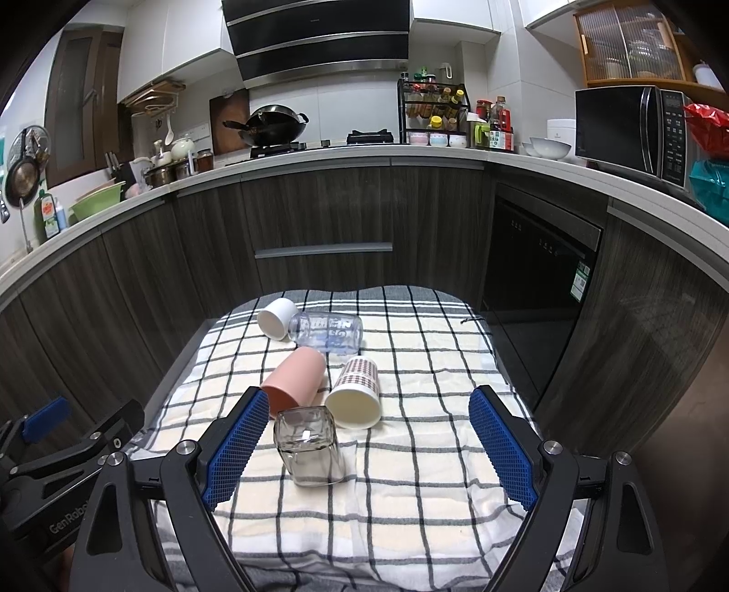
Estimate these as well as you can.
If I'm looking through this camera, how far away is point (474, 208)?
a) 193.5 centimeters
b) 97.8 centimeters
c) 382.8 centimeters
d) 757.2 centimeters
b)
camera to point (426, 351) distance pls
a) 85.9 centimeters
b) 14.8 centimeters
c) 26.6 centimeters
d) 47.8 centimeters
d)
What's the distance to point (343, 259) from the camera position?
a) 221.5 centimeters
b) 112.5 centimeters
b)
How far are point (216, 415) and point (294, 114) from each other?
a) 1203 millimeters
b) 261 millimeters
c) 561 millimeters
a)
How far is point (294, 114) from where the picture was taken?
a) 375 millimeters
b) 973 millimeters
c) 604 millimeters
b)
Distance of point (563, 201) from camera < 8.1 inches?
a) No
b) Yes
a)
